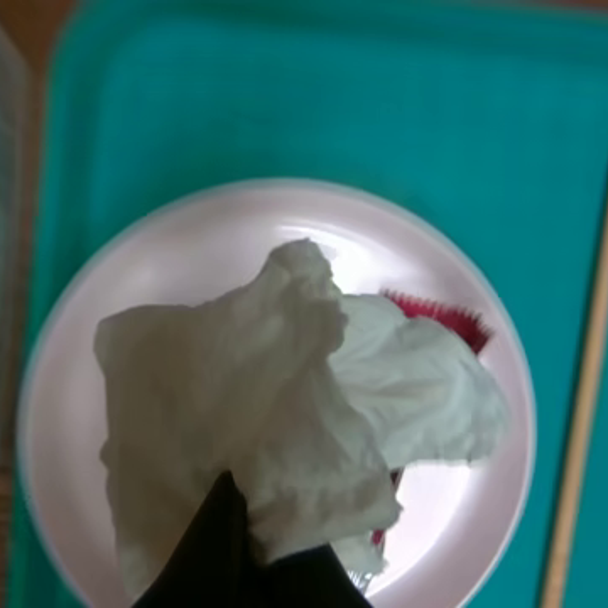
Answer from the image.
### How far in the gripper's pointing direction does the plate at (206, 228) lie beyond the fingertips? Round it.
11 cm

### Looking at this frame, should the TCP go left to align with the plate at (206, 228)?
yep

